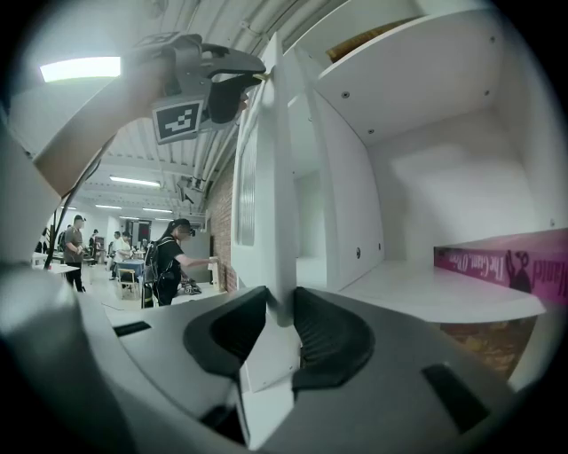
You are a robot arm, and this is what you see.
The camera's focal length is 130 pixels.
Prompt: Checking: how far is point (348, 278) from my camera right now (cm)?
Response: about 14.1 centimetres

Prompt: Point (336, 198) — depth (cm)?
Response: about 13.8 centimetres

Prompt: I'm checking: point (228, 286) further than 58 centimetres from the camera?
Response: yes

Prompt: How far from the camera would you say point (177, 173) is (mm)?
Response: about 2283 millimetres

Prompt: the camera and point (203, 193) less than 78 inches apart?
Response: no

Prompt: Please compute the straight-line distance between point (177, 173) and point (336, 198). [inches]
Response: about 128.3 inches

